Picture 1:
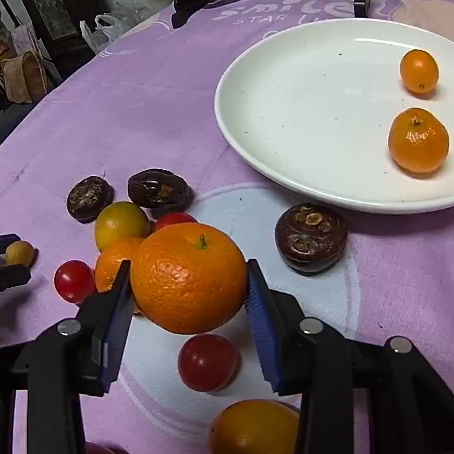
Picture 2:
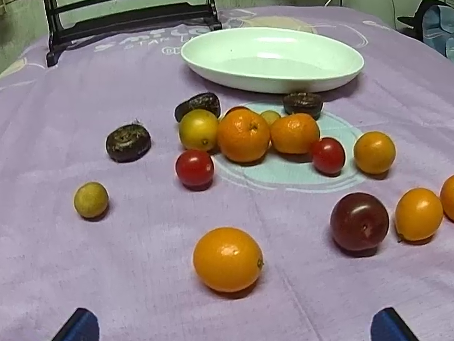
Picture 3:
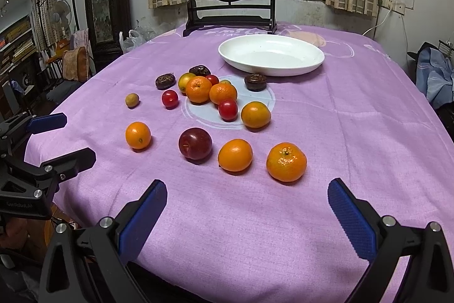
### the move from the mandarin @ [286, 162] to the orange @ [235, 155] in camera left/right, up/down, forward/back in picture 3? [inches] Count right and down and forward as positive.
(-2.0, -0.2, 0.4)

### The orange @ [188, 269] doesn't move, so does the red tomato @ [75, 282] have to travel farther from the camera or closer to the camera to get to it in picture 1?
closer

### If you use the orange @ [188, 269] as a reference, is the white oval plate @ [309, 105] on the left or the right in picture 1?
right

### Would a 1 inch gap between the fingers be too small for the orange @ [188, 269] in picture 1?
yes

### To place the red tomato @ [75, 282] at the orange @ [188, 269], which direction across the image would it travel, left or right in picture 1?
right

